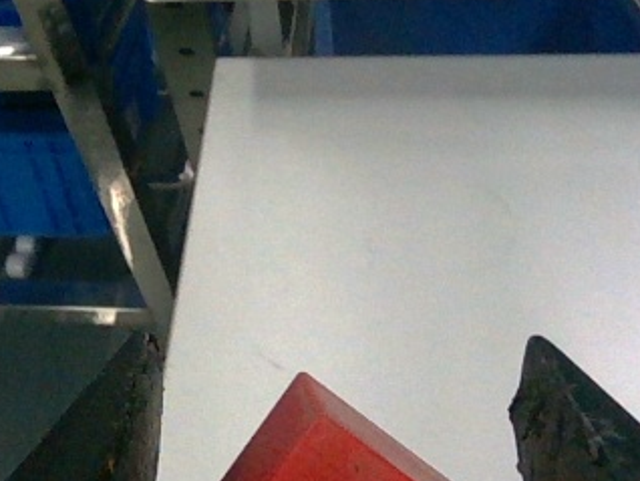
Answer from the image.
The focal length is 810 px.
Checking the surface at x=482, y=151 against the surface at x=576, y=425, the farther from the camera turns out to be the surface at x=482, y=151.
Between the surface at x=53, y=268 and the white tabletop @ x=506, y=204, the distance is 75 centimeters.
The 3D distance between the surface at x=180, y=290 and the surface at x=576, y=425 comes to 34 centimeters.
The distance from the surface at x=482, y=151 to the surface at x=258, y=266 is 14 centimeters.
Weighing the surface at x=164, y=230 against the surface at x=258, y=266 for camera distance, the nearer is the surface at x=258, y=266.
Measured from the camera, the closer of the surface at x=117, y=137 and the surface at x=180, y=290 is the surface at x=180, y=290.
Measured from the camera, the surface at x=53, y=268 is 103 centimeters away.
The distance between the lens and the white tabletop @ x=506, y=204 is 43 centimeters.
